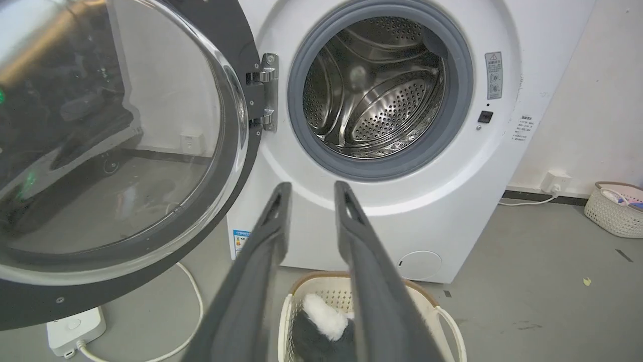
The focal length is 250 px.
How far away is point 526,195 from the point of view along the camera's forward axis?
3.627 ft

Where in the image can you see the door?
(101,151)

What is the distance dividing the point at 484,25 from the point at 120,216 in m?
0.583

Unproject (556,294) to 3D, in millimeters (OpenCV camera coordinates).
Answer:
(696, 352, 681)

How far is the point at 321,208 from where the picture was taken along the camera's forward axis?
0.554 m

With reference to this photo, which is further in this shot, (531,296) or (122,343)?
(531,296)

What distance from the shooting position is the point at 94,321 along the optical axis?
1.605 ft

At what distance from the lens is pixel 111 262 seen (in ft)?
0.798

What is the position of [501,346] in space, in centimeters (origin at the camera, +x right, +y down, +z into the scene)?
(42.8, 40.3, 55.3)

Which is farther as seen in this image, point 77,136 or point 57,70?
point 77,136

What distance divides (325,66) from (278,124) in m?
0.374

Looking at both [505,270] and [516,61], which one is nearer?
[516,61]

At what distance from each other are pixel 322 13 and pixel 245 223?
0.460m

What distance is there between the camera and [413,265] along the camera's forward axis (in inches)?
24.81

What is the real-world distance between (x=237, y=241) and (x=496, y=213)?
39.94 inches

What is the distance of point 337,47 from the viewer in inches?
28.44

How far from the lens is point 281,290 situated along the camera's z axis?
2.031ft

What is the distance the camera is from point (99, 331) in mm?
490
